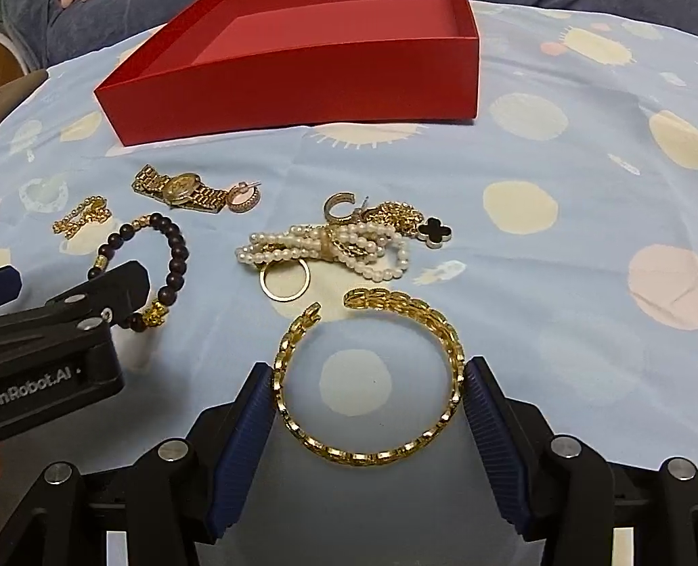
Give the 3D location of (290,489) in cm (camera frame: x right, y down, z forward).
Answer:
(-1.9, 6.5, 11.9)

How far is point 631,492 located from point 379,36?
33.1cm

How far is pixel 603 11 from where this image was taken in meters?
0.57

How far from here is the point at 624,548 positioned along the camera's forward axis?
87 millimetres

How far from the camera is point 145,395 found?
14.3cm

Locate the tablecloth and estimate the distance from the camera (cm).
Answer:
(669,360), 12.0 cm

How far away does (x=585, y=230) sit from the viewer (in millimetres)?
160

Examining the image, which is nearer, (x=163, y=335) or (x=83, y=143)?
(x=163, y=335)

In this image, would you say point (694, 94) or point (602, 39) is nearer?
point (694, 94)

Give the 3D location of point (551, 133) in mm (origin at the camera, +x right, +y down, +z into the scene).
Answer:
(111, -81, 199)

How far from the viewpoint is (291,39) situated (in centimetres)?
31.1

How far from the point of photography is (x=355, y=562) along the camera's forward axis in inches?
4.07

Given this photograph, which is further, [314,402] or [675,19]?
[675,19]

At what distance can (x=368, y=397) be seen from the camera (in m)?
0.14

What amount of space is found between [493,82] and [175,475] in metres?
0.27

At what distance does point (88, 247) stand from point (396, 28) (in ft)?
0.92

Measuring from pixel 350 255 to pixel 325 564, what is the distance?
0.11 metres

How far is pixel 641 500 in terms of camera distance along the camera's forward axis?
5.9cm
